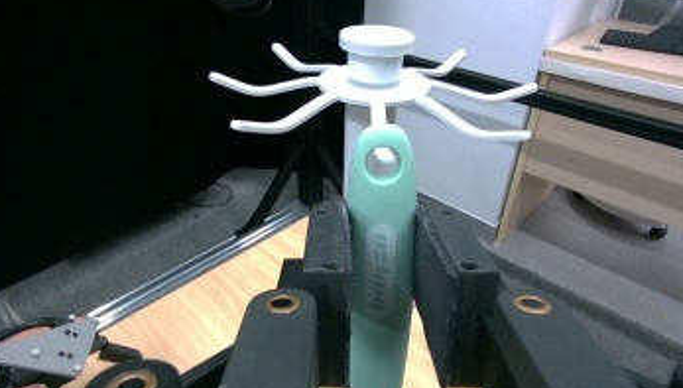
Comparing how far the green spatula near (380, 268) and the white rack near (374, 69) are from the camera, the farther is the white rack.
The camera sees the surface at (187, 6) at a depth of 1.400 m.
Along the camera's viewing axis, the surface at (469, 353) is 0.078 m out.
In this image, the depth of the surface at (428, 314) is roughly 0.090 m.
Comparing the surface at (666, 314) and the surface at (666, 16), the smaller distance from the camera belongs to the surface at (666, 314).
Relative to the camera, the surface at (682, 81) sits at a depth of 1.063 m.
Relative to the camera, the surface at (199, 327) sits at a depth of 0.567 m.
